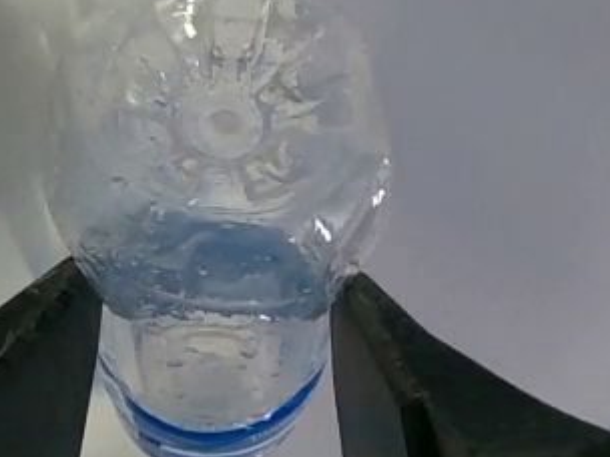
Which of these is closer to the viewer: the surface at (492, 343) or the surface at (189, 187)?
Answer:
The surface at (189, 187).
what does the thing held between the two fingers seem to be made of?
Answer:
it looks like it's made of clear plastic.
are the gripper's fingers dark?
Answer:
yes, they are
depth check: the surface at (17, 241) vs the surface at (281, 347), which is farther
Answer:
The surface at (17, 241).
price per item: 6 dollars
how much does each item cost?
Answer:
6 dollars
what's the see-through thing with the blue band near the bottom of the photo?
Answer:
it's a clear bottle.
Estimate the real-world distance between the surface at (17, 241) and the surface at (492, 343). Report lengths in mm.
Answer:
199 millimetres.
